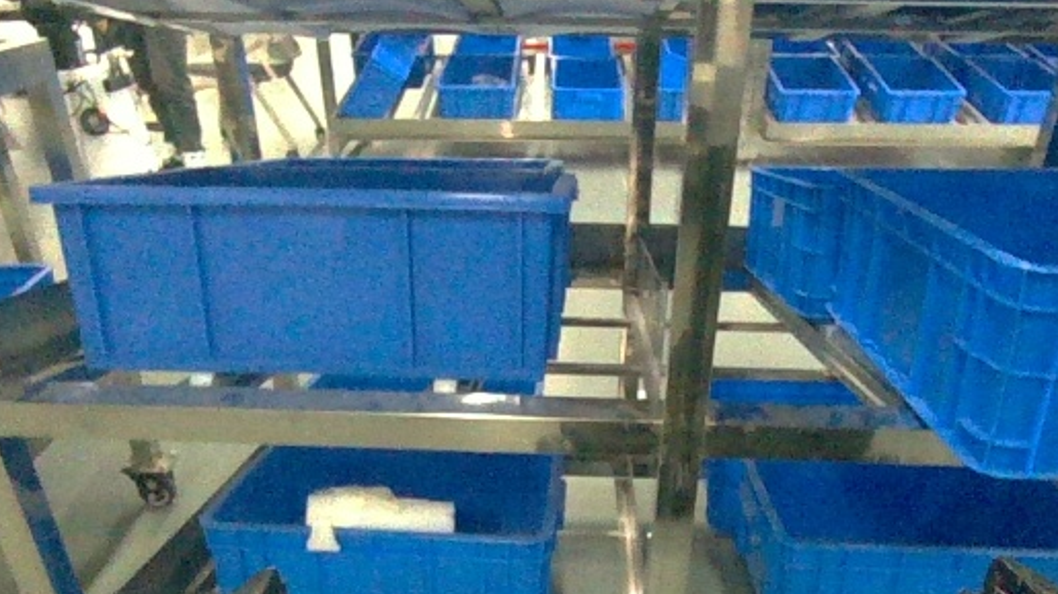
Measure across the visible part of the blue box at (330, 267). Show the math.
Physical span ≈ 45.8 cm
Opposite edges: (67, 264), (565, 270)
Span in pixels = sqrt((565 - 67)^2 + (270 - 264)^2) = 498 px
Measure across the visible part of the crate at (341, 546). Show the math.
Physical span ≈ 40.8 cm
Opposite edges: (209, 539), (549, 557)
Span in pixels = sqrt((549 - 209)^2 + (557 - 539)^2) = 340 px
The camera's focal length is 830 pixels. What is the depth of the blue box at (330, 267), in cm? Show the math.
Distance from the camera = focal length * physical span / span in pixels = 830 * 45.8 / 498 = 76.3 cm
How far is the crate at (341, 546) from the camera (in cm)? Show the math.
Distance from the camera = focal length * physical span / span in pixels = 830 * 40.8 / 340 = 99.6 cm
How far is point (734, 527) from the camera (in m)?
1.256
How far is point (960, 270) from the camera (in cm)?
63.8
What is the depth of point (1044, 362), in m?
0.581
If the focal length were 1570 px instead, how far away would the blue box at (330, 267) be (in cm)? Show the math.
Distance from the camera = focal length * physical span / span in pixels = 1570 * 45.8 / 498 = 144.4 cm
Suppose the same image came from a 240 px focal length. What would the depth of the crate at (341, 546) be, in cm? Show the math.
Distance from the camera = focal length * physical span / span in pixels = 240 * 40.8 / 340 = 28.8 cm
